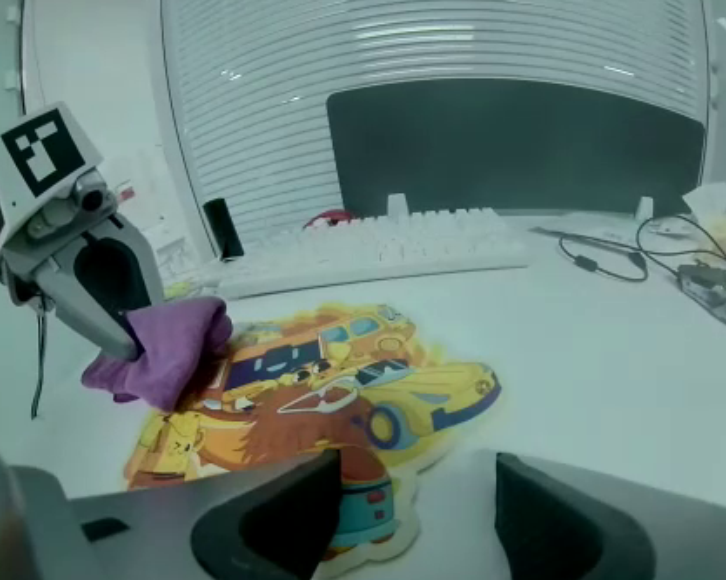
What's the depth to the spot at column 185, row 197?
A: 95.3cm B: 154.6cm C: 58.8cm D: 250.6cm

C

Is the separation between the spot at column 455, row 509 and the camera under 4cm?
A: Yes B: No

B

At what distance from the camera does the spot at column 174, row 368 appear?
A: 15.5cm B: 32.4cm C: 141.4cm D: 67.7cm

A

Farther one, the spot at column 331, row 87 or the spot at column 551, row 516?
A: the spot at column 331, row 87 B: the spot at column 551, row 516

A

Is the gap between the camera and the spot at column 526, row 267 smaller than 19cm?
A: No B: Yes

A

